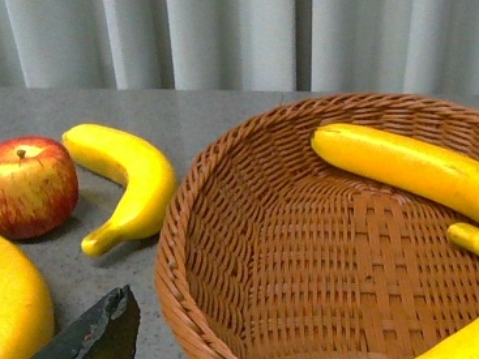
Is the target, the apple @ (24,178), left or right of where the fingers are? Left.
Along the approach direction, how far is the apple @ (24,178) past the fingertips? 231 millimetres.
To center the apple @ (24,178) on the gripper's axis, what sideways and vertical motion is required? Left: 190 millimetres and down: 103 millimetres.
